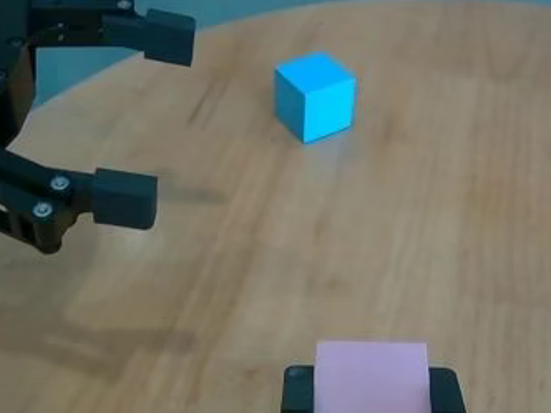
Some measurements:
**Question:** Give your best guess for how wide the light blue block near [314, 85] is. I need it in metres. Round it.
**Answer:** 0.04 metres

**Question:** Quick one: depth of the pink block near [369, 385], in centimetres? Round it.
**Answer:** 17 centimetres

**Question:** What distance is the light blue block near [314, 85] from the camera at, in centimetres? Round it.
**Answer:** 32 centimetres

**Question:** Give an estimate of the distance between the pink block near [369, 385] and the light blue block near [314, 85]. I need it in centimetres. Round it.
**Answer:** 19 centimetres

